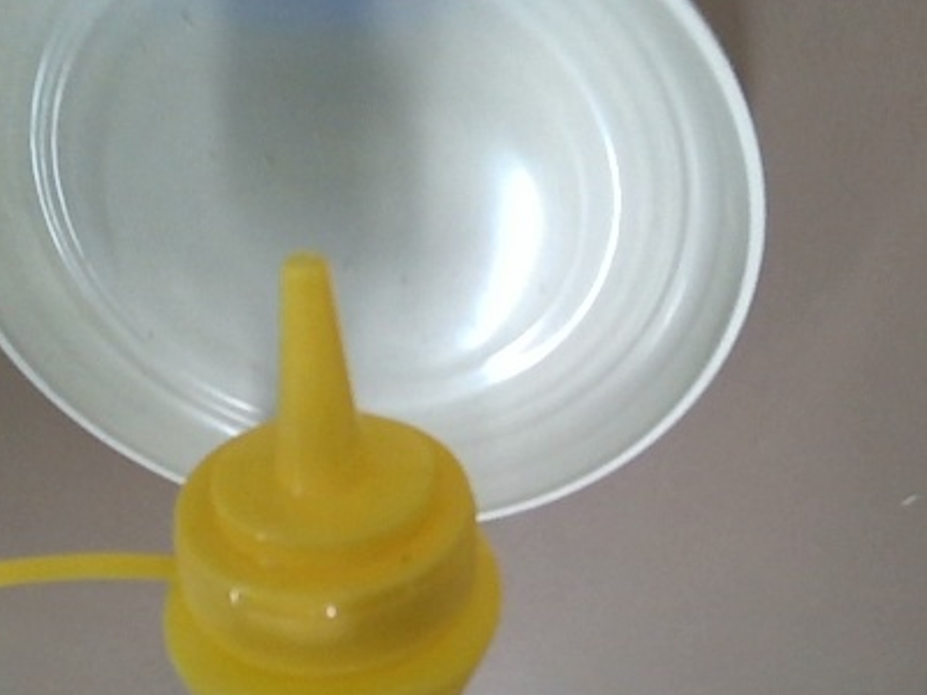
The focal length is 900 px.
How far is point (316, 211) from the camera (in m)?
0.23
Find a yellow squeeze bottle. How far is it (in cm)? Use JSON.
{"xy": [334, 596], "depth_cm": 10.4}
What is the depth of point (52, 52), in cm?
19.8
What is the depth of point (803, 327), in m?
0.26
